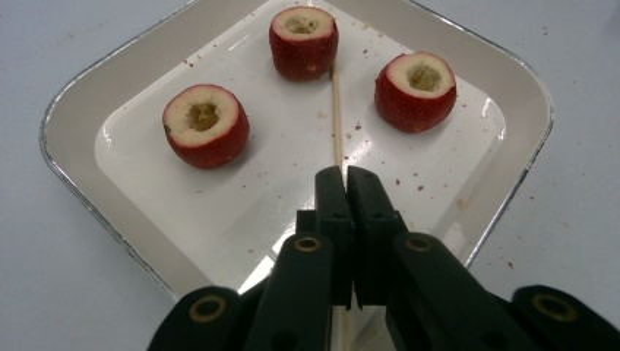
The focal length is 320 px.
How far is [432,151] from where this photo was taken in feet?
0.418

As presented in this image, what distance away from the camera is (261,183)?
0.120 meters

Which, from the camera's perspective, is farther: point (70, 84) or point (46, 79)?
point (46, 79)

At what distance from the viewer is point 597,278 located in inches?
4.33

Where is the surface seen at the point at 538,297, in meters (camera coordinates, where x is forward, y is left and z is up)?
(0.055, -0.040, -0.022)

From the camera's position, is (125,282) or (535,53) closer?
(125,282)

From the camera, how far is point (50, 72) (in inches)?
5.74

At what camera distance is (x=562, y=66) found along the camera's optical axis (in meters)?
0.153

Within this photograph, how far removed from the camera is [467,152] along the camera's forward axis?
12.8 cm

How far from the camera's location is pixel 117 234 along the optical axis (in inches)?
3.72

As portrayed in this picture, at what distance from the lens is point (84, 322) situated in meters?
0.101

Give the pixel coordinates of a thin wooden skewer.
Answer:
(337, 110)

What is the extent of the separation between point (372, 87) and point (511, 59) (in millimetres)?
57

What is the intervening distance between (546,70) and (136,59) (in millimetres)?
188

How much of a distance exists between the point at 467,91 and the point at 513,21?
2.50 inches

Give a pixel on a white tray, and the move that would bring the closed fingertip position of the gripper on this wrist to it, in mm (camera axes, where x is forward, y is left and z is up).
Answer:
[81,110], offset (9, 99, 33)

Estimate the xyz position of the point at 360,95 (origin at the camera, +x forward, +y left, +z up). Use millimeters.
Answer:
(139, -22, 35)

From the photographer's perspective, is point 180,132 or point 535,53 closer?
point 180,132

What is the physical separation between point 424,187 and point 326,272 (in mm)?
73
